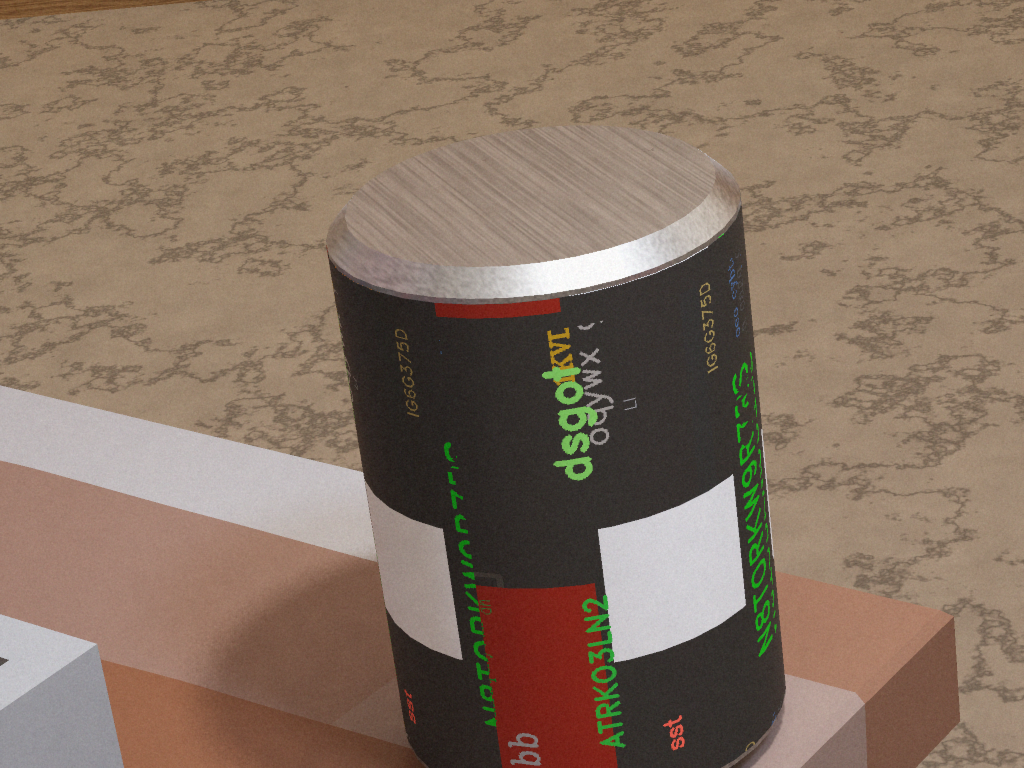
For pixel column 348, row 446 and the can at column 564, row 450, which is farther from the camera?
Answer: Pixel column 348, row 446
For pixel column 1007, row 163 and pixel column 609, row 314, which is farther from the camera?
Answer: Pixel column 1007, row 163
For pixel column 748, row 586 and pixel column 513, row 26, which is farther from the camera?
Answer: Pixel column 513, row 26
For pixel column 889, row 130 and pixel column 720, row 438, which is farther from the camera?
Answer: Pixel column 889, row 130
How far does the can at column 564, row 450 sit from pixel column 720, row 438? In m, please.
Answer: 0.03 m
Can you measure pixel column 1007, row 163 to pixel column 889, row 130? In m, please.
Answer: 0.18 m
